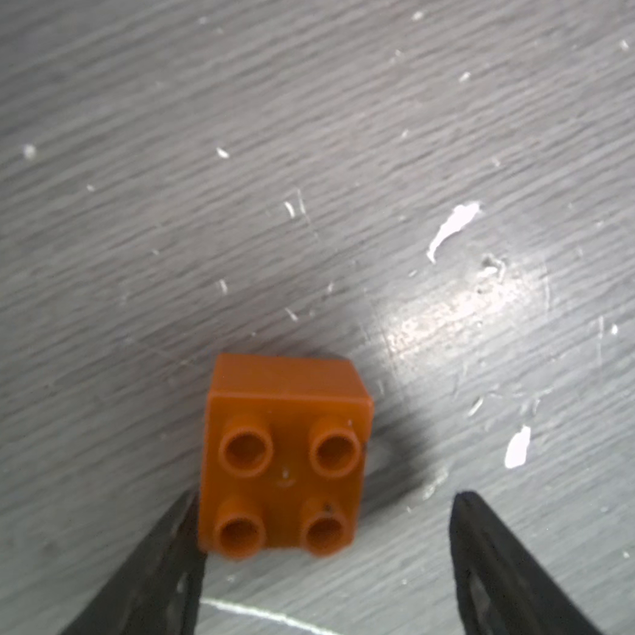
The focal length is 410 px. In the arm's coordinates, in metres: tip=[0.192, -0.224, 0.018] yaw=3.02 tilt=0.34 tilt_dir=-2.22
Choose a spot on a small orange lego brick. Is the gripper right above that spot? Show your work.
Small orange lego brick: at (287, 455)
Where the gripper would land: (316, 498)
Offset right in the image ≈ -0.008 m
Offset up in the image ≈ 0.025 m
Image right, in the arm's axes = (cos(yaw), sin(yaw)) = (cos(3.02), sin(3.02)) = (-0.993, 0.121)
Image up, in the arm's axes = (-sin(yaw), cos(yaw)) = (-0.121, -0.993)
Move = offset right * image right + offset up * image up = -0.008 * (-0.993, 0.121) + 0.025 * (-0.121, -0.993) = (0.005, -0.026) m
Target = tip + move = (0.192, -0.224) + (0.005, -0.026) = (0.197, -0.250) m
Distance to move = sqrt(0.005^2 + (-0.026)^2) = 0.026 m
Lined up (within 0.02 m)? 0.026 >= 0.02, so no
